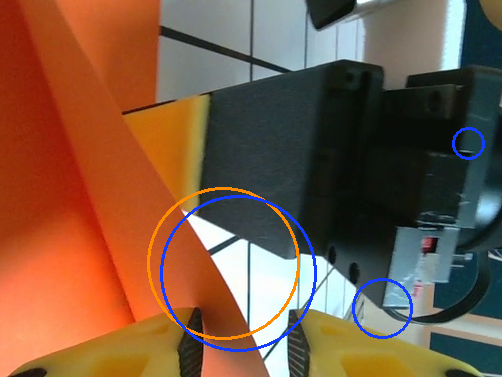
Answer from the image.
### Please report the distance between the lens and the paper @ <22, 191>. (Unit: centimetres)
10.7cm.

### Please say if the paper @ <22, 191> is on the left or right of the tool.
Left.

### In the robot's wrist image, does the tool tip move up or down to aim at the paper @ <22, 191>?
Up.

